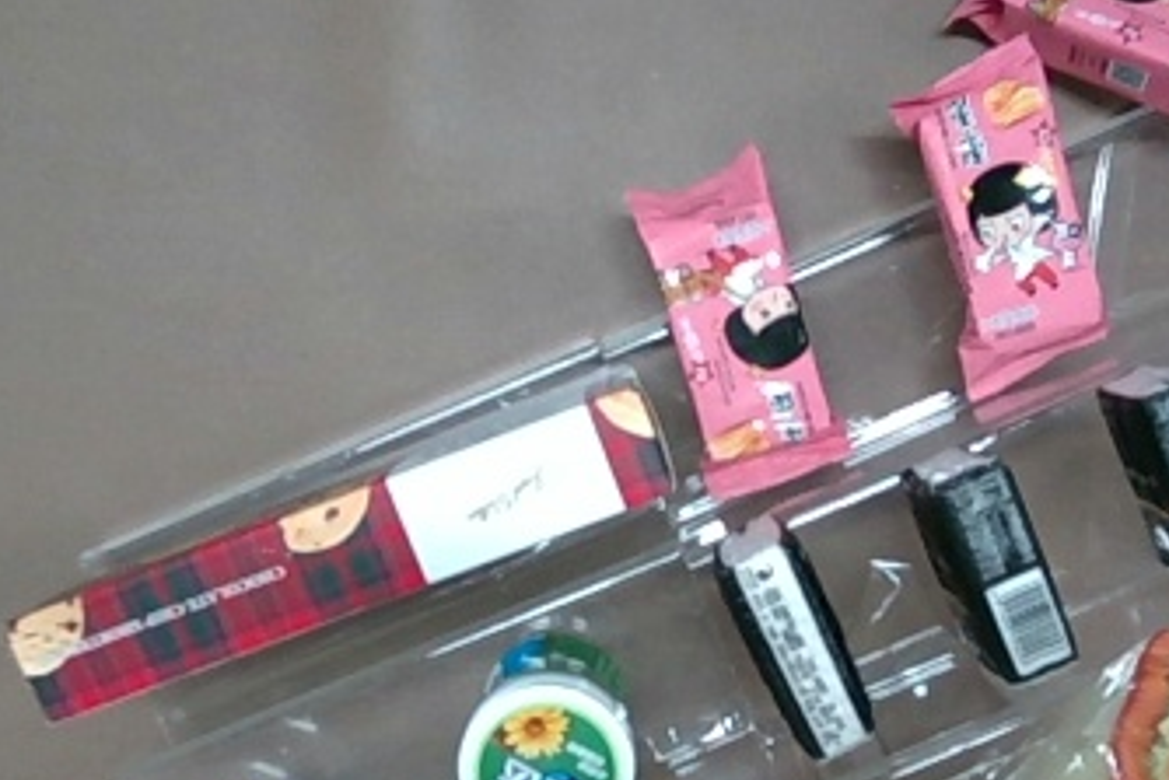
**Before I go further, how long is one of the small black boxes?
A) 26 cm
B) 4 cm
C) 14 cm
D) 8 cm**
D

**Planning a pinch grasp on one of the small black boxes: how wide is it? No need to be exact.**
3 cm.

